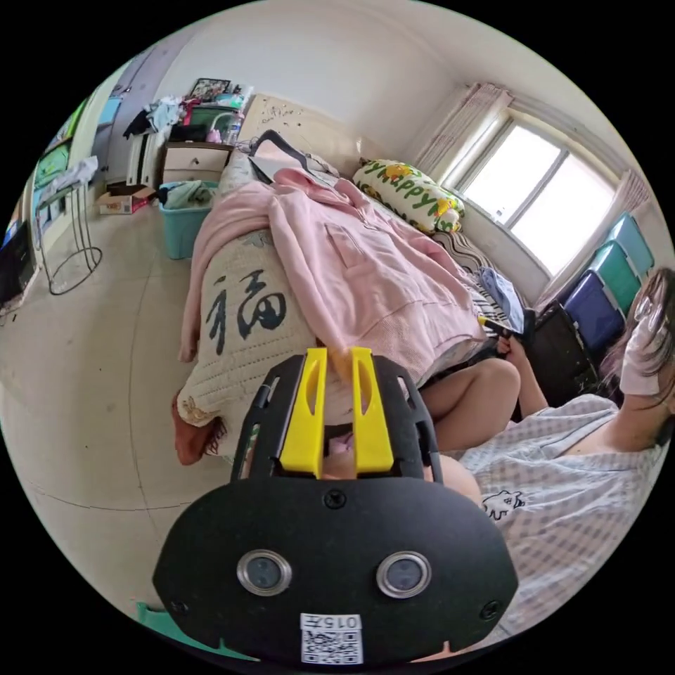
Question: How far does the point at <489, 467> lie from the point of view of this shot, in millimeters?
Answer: 306 millimetres

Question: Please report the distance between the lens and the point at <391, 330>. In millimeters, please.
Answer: 245 millimetres

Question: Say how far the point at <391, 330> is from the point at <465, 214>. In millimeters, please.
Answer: 2315 millimetres

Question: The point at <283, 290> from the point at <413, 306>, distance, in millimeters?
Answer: 182 millimetres

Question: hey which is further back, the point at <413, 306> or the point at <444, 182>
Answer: The point at <444, 182>

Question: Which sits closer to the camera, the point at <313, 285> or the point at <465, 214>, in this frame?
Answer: The point at <313, 285>

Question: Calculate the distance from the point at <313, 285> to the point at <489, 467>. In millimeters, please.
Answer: 502 millimetres

